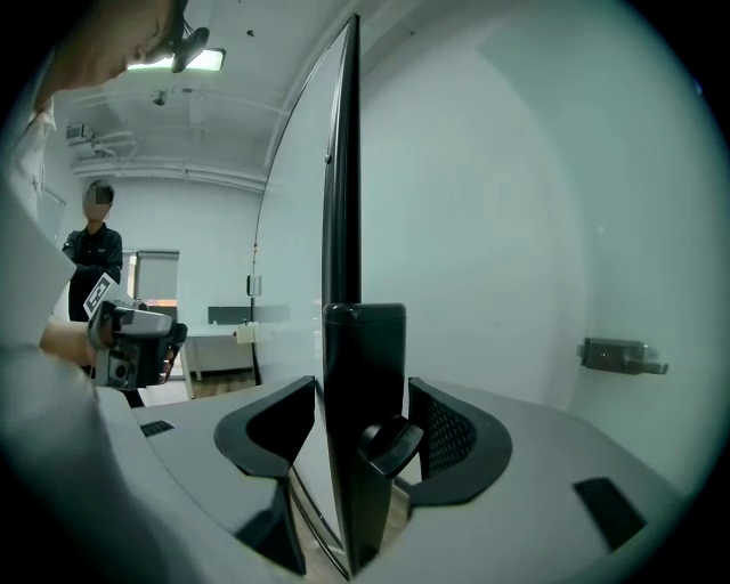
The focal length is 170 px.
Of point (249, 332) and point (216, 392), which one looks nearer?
point (249, 332)

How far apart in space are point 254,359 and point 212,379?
1668mm

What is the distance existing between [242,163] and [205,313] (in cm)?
230.2

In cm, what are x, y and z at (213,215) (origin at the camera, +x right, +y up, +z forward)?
(-214.2, 111.9, 190.6)

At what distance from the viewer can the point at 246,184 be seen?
200.7 cm

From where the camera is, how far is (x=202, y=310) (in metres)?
1.836

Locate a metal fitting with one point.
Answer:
(622, 357)

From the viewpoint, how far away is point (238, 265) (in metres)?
2.177

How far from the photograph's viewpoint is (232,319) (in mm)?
2029

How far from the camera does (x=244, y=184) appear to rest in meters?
1.989

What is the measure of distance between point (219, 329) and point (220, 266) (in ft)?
2.889

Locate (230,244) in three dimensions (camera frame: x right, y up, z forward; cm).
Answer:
(-189.9, 69.1, 209.6)

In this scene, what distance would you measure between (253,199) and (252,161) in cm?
63.2

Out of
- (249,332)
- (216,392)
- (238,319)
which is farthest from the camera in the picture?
(238,319)

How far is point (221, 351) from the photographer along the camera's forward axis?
6.501 ft

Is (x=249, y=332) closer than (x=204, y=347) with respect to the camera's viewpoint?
Yes

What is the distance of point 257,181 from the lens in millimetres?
2080

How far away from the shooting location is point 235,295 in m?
2.141
